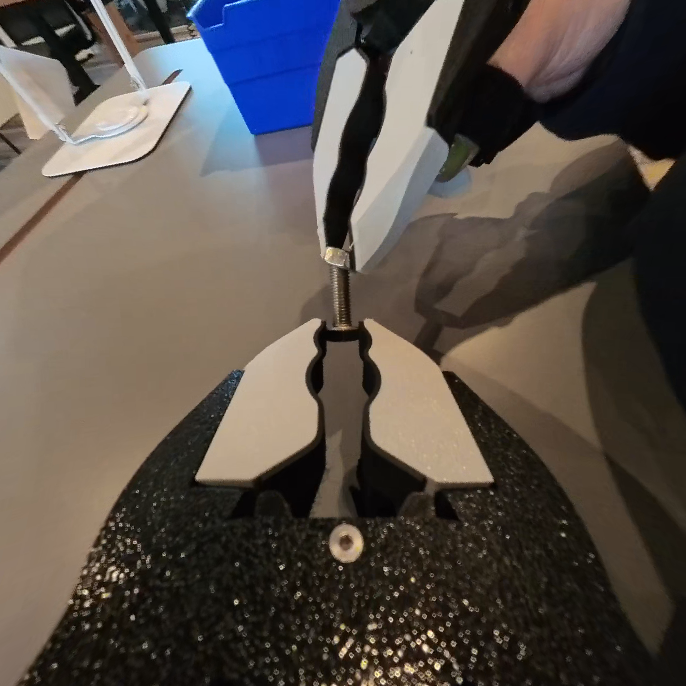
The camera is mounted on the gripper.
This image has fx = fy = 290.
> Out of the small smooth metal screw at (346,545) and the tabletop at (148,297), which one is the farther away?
tabletop
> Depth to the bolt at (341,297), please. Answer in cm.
13.1
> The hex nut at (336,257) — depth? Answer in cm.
12.7
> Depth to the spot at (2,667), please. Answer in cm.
13.2
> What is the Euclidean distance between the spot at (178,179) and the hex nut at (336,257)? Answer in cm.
30.8
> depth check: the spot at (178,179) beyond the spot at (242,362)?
Yes
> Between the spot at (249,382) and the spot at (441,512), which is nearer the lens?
spot at (441,512)
